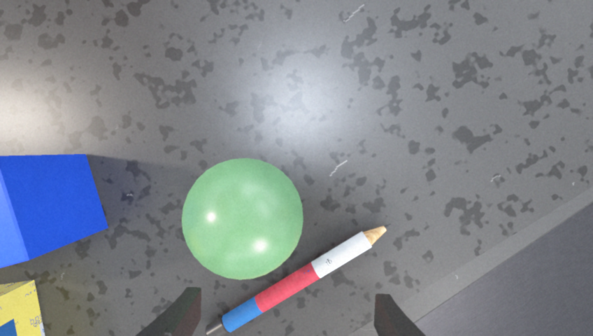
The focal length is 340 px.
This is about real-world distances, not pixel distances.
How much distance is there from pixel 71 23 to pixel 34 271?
142 millimetres

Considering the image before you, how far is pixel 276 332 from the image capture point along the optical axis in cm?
19.5

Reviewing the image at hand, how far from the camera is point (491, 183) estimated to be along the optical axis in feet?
0.62

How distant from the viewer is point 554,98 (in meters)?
0.18

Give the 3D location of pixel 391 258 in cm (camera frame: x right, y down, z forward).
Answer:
(5.4, 5.1, 19.1)

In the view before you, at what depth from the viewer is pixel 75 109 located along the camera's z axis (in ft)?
0.62

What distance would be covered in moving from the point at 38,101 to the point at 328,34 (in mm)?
166

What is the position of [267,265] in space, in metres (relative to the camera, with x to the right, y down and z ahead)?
(-0.012, 0.042, 0.145)

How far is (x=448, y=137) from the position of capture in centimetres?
18.7

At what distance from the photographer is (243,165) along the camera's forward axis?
0.488 ft

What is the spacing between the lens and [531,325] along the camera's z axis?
901mm

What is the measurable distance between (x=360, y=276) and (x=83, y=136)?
175 millimetres

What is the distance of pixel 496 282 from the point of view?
896mm

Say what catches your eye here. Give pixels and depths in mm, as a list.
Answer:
- pen (294, 282): 183 mm
- ball (242, 218): 134 mm
